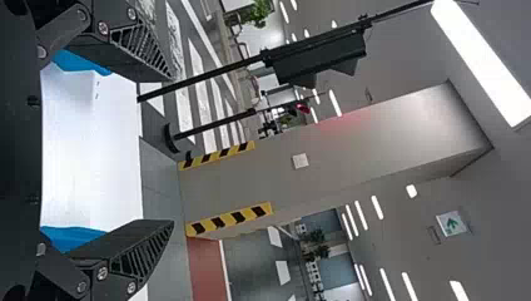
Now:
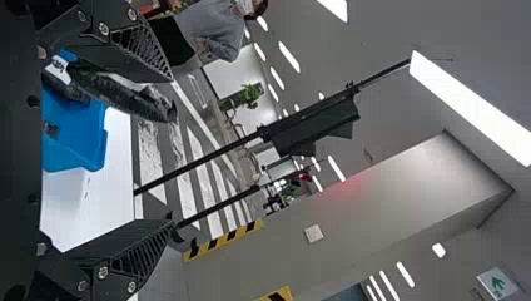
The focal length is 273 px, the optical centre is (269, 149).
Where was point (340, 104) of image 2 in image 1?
[348, 37]
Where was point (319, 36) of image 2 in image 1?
out of view
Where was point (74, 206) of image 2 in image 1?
[86, 105]
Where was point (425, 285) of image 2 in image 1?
[392, 218]
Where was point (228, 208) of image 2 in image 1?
[224, 128]
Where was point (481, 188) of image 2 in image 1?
[464, 141]
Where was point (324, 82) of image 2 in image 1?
[341, 8]
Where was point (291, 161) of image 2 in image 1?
[292, 89]
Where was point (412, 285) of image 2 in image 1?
[381, 217]
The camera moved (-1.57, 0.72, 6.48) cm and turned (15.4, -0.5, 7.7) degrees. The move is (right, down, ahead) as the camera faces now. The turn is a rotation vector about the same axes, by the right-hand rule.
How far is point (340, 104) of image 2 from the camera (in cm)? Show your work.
Same point in image 1: (348, 37)
Lens distortion: small
Without the rotation = (348, 37) rotated by (-15.4, 0.5, -7.7) degrees = (335, 107)
Disparity in x = 335 - 340 = -5 px, too small to triangulate
Depth ≈ 214.0 cm
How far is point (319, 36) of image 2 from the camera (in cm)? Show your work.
Same point in image 1: out of view, so can't triangulate
Depth ≈ 447.5 cm
